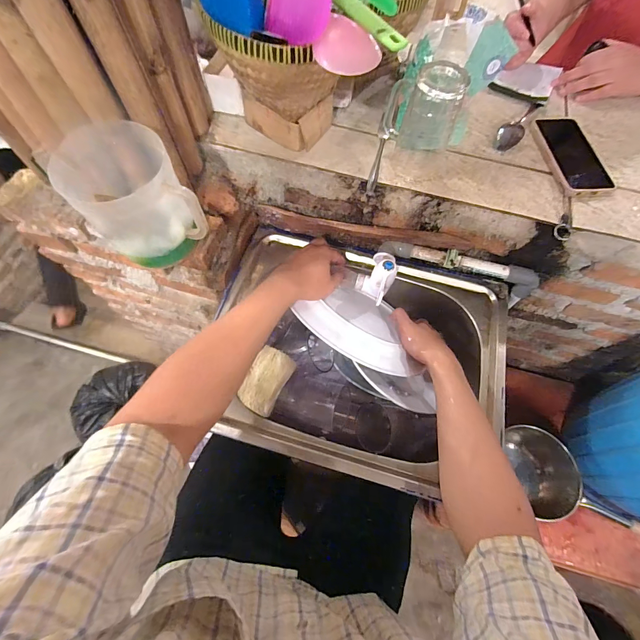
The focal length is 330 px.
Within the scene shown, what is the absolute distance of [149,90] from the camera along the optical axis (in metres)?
0.395

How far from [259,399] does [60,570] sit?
0.308m

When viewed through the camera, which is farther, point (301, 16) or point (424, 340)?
point (424, 340)

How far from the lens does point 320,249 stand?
537mm

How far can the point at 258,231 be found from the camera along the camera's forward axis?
2.157 feet

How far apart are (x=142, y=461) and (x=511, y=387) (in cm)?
91.9

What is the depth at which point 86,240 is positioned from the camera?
21.72 inches

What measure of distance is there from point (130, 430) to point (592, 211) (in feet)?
2.177

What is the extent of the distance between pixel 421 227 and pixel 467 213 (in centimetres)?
7.8

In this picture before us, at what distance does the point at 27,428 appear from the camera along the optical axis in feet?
4.562

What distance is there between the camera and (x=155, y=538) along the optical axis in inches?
11.08

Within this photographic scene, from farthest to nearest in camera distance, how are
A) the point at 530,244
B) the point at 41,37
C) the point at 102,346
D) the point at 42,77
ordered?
1. the point at 102,346
2. the point at 530,244
3. the point at 42,77
4. the point at 41,37

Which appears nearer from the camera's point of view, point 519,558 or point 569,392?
point 519,558

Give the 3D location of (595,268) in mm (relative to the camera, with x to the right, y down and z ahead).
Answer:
(442, -83, 524)

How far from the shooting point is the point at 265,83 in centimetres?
40.1

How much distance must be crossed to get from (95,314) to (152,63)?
149.4 centimetres

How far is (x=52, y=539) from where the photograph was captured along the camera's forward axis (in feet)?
0.726

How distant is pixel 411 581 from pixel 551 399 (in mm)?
720

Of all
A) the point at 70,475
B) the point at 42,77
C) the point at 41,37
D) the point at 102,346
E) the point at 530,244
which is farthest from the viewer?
the point at 102,346

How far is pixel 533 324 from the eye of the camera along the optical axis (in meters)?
0.702

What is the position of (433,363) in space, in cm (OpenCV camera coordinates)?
(17.5, 6.7, 50.7)

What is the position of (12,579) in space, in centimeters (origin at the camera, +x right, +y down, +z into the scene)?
(-17.6, 14.9, 18.7)

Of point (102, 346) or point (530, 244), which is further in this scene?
point (102, 346)
